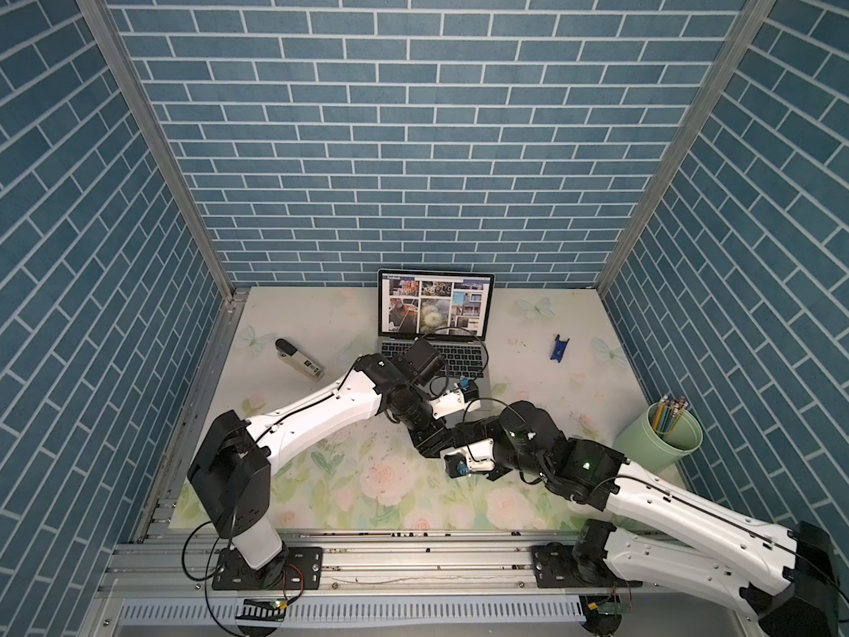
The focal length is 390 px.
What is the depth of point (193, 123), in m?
0.876
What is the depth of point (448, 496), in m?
0.839
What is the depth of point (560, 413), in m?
1.001
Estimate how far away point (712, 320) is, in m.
0.833
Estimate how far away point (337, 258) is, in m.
1.182
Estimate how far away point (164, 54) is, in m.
0.775
